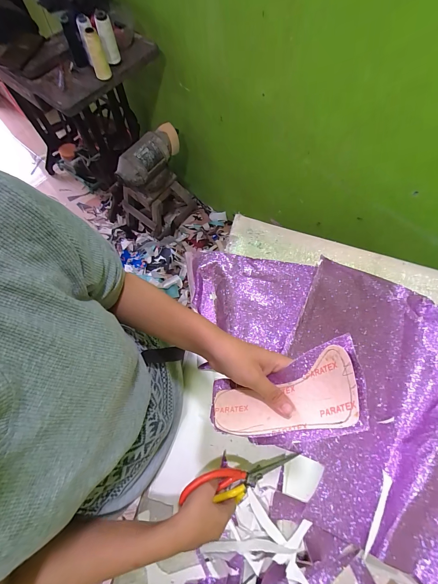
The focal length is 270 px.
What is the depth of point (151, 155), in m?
1.037
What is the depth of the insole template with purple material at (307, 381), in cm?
28.6
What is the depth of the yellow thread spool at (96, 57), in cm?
82.0
